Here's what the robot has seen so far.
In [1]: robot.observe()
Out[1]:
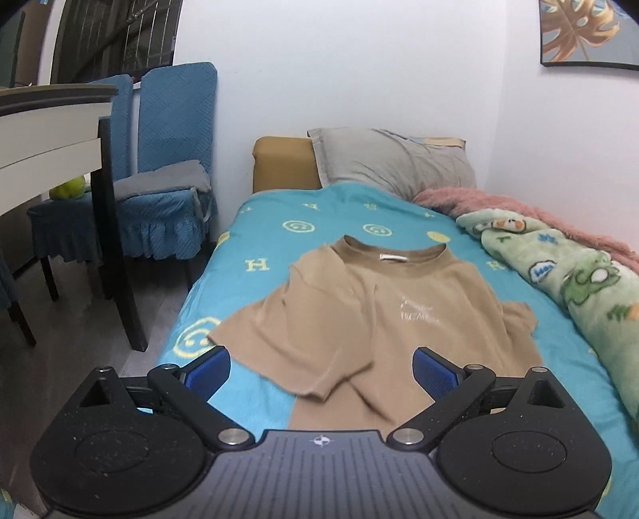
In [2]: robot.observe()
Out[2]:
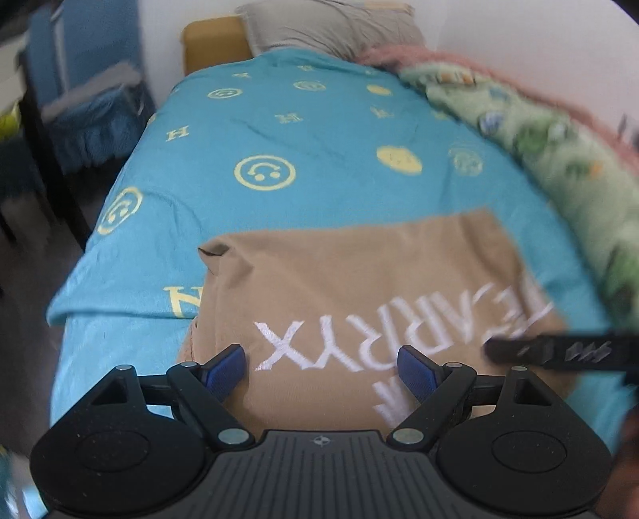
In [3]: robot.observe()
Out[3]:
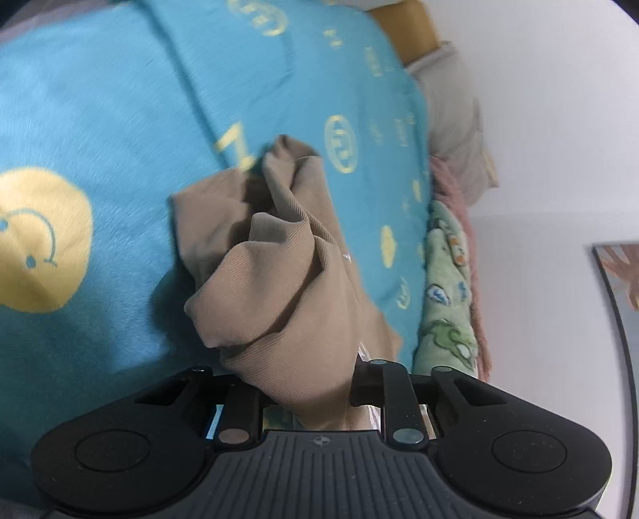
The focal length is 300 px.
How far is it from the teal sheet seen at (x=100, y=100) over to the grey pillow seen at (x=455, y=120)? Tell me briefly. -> It comes to 109.3 centimeters.
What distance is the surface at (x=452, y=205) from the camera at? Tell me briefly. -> The depth is 91.3 centimeters.
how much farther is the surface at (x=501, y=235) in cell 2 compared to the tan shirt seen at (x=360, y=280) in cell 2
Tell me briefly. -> Around 3.8 centimeters deeper.
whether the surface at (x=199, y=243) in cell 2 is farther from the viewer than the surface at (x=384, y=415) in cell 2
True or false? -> True
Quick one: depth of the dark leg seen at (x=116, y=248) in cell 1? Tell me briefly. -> Looks like 62.6 centimeters.
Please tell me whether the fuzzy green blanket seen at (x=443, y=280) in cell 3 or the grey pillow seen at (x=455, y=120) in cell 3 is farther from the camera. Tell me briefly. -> The grey pillow, it's more distant.
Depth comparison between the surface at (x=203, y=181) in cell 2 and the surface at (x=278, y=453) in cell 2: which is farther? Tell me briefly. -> I think the surface at (x=203, y=181) in cell 2.
